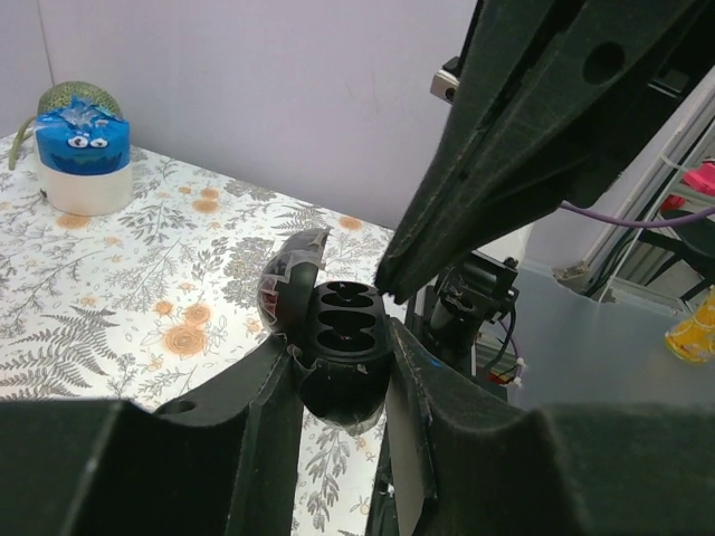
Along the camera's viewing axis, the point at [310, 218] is 29.1 inches out.
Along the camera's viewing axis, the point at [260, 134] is 30.3 inches out.
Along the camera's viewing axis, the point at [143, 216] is 25.0 inches out.
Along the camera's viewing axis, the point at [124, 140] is 23.6 inches out.
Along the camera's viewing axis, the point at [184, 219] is 25.7 inches out.
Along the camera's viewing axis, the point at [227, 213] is 27.3 inches out.
